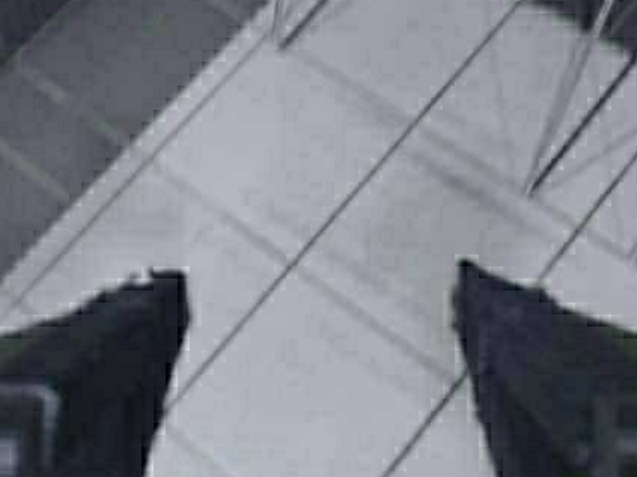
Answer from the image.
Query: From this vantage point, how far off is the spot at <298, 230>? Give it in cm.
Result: 131 centimeters
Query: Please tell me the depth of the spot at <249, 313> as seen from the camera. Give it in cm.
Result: 128 centimeters
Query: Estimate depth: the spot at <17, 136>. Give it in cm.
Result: 141 centimeters
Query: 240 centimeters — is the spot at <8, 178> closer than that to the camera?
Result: yes
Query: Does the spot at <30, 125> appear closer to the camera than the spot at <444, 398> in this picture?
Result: no
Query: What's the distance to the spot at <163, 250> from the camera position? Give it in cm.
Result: 133 centimeters
